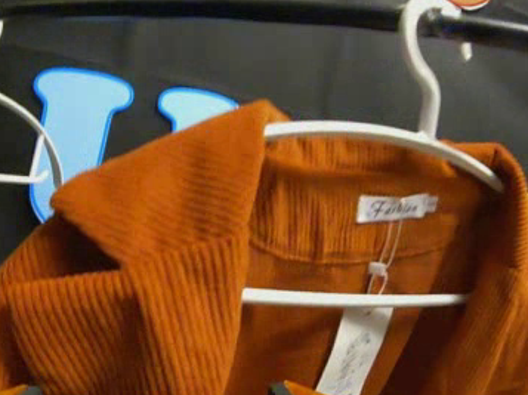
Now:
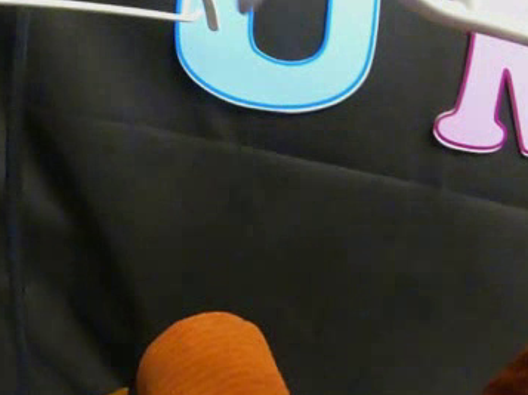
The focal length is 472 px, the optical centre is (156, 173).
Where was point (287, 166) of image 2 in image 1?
hidden
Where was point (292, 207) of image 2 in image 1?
hidden
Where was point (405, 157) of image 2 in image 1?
hidden
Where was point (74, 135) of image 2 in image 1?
out of view
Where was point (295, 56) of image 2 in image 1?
hidden
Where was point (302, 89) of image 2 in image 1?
hidden
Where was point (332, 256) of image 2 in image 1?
hidden
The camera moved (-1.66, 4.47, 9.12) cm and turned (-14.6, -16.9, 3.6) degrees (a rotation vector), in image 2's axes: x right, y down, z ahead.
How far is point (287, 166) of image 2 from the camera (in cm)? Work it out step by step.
Match in image 1: hidden, so can't triangulate
Depth by eye ≈ 66.9 cm
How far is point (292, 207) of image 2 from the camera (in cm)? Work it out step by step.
Match in image 1: hidden, so can't triangulate
Depth by eye ≈ 68.6 cm
